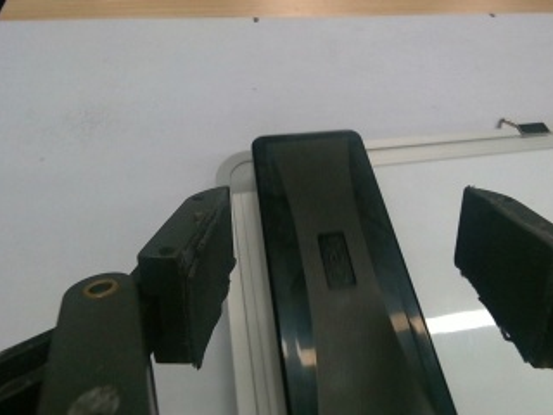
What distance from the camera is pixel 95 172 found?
0.20 meters

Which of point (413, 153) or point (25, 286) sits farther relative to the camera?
point (413, 153)

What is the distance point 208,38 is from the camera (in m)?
0.27

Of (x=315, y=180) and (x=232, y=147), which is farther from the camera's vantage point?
(x=232, y=147)

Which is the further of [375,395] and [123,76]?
[123,76]

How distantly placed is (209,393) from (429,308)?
9.6 cm

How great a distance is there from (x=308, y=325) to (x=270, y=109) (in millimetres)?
148

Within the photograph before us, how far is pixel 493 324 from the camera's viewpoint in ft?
0.50

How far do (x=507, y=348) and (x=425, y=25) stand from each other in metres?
0.25

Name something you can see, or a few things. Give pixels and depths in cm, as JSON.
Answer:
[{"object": "black eraser", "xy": [334, 267], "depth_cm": 13.0}]

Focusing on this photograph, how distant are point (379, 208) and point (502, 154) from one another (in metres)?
0.11

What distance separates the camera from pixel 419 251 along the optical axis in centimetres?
17.2

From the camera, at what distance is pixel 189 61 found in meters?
0.25

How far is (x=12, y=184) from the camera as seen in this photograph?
0.20m

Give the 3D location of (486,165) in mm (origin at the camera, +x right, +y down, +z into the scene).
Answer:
(115, -23, 196)

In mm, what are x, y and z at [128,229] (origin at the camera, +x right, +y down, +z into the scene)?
(-69, 10, 182)

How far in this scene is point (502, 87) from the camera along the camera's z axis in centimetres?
24.9

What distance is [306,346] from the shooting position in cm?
11.6
